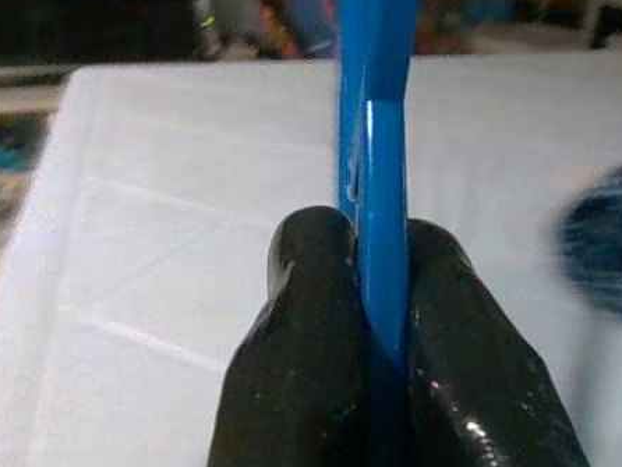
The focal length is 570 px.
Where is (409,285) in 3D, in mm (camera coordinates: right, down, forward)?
(13, 7, 72)

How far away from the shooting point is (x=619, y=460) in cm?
21.0

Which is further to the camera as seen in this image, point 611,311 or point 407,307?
point 611,311

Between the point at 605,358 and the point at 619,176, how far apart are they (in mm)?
104

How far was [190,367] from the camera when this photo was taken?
0.832 ft

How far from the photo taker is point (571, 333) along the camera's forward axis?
0.271 m

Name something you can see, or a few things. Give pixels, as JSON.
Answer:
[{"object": "blue hanger", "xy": [374, 85]}]

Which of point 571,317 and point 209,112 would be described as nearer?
point 571,317

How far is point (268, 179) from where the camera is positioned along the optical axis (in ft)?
1.372

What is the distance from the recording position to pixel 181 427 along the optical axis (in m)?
0.225

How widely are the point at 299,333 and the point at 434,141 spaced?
1.475 feet

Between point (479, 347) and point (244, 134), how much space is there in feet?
1.476

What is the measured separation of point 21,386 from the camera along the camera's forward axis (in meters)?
0.243

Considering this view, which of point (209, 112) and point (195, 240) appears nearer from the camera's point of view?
point (195, 240)

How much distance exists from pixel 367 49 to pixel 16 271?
11.57 inches

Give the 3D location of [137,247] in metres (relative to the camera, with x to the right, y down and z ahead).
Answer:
(-0.103, 0.008, 0.337)

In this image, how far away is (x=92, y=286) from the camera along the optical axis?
303 mm

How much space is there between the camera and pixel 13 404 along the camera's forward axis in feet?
0.770
